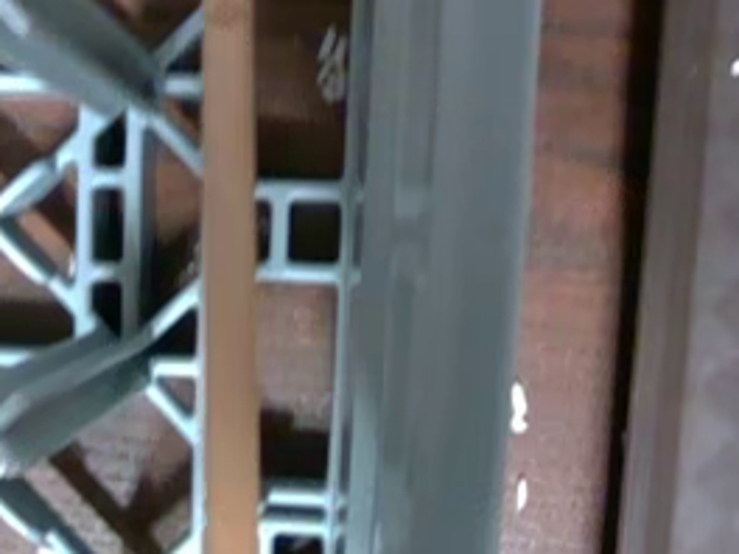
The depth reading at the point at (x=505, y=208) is 9.7 cm.
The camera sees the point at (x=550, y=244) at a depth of 19.5 cm.
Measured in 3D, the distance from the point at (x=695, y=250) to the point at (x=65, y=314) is 12.9 cm.
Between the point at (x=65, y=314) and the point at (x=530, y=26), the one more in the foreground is the point at (x=530, y=26).
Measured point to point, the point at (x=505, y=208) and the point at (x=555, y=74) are 10.4 cm apart.
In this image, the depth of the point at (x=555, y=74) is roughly 19.3 cm.
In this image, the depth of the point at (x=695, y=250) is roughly 19.7 cm.
